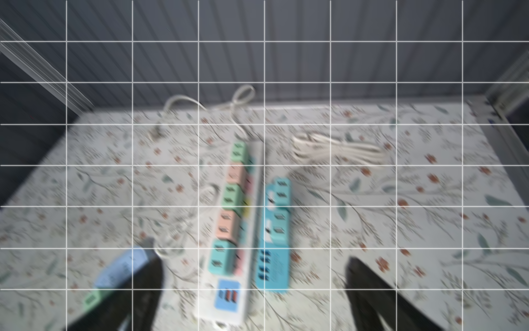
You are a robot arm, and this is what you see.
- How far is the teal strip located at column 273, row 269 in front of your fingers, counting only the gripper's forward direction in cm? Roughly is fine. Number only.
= 12
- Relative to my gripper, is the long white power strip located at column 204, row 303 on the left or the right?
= left
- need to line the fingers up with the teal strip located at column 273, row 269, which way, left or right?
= right
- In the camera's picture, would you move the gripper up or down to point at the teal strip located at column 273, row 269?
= down
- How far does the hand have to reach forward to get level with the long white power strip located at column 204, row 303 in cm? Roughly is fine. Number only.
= 9
